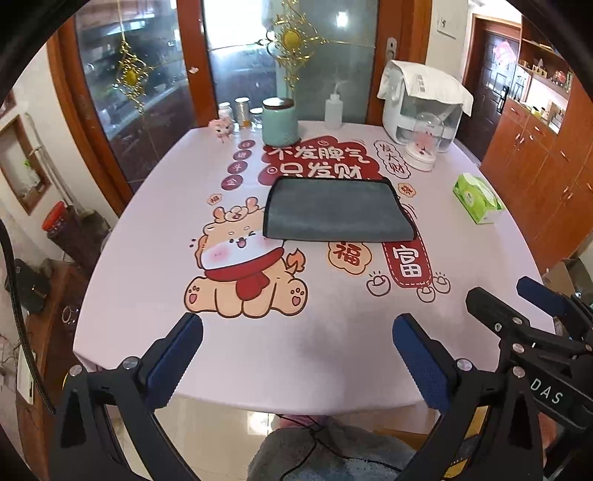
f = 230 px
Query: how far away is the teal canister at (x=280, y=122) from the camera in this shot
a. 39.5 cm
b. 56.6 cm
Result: b
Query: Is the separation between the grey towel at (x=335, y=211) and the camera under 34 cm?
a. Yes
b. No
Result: b
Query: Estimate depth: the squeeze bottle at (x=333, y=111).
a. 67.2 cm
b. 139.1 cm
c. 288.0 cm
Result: a
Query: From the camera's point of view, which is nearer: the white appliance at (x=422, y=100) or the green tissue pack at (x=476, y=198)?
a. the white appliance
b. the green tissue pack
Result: b
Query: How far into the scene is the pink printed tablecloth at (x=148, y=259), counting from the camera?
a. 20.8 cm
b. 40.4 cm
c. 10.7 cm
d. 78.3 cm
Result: b
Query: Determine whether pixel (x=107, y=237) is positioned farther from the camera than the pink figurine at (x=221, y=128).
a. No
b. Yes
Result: b
